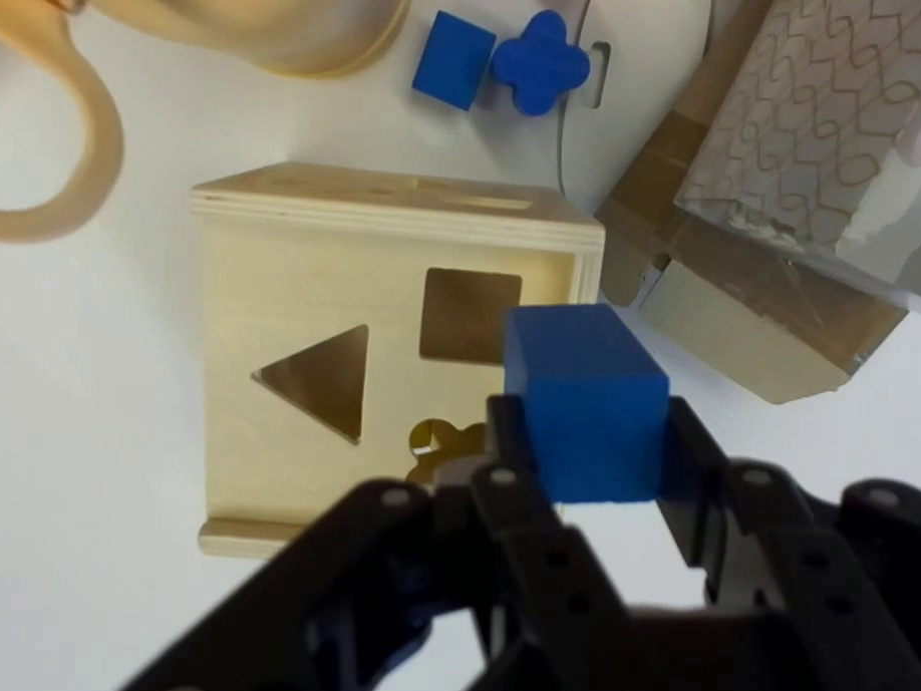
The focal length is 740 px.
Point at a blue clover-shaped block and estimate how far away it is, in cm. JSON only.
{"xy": [540, 66], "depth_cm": 32.6}
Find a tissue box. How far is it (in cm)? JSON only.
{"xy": [892, 91], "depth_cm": 20.4}
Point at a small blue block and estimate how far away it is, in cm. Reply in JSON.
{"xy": [450, 66], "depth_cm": 34.5}
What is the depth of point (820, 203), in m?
0.219
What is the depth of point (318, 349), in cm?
27.6
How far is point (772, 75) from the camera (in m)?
0.278
